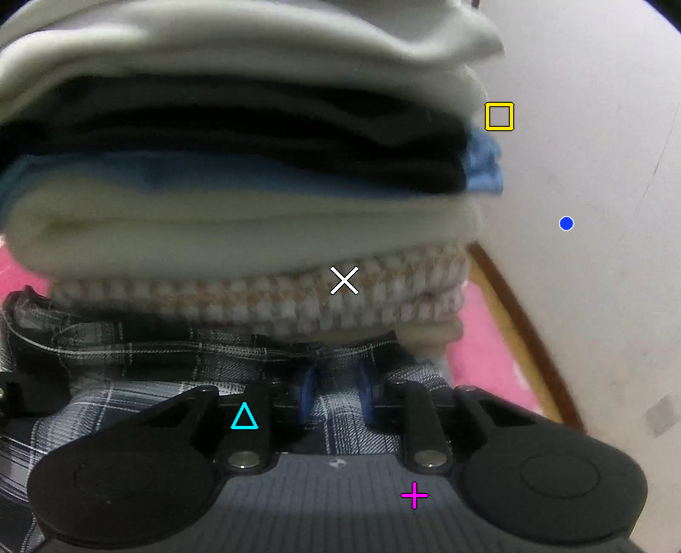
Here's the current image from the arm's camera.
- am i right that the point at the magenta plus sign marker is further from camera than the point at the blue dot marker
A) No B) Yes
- A
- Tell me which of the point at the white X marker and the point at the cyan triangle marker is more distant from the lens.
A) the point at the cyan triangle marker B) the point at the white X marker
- B
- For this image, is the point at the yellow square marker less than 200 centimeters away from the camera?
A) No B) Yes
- B
